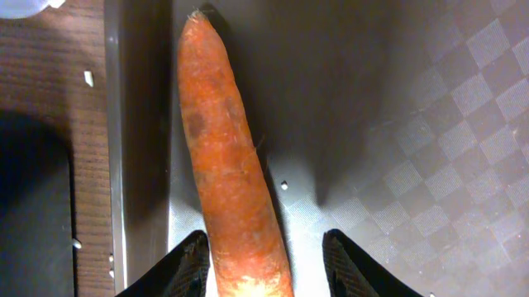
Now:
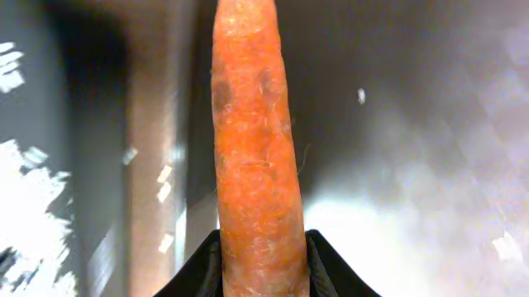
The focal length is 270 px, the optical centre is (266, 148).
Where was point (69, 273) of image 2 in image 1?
out of view
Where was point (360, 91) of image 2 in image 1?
[280, 182]
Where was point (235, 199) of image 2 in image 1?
moved
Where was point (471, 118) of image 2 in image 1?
[377, 198]
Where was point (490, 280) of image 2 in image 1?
out of view
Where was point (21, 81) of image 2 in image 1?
out of view
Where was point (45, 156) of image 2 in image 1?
out of view
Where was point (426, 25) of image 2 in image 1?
[328, 129]
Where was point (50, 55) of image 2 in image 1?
out of view
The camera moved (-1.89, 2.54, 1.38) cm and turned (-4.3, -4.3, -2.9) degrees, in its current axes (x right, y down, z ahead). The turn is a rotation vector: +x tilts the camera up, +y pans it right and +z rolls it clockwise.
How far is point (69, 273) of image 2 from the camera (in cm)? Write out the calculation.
Same point in image 1: out of view, so can't triangulate
Depth: about 12.5 cm
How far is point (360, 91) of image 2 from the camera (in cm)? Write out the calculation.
Same point in image 1: (280, 182)
Lens distortion: small
Corrected for the turn = (280, 182) rotated by (4.3, 4.3, 2.9) degrees = (299, 163)
Shift in y = 163 - 91 = 72 px
Pixels from centre = 163 - 148 = 15 px
Depth = (focal length * move down - pixels from centre * move ahead) / shift = (270 * 2.54 - 15 * 1.38) / 72 = (685.8 - 20.7) / 72 = 665.1 / 72 = 9.2 cm
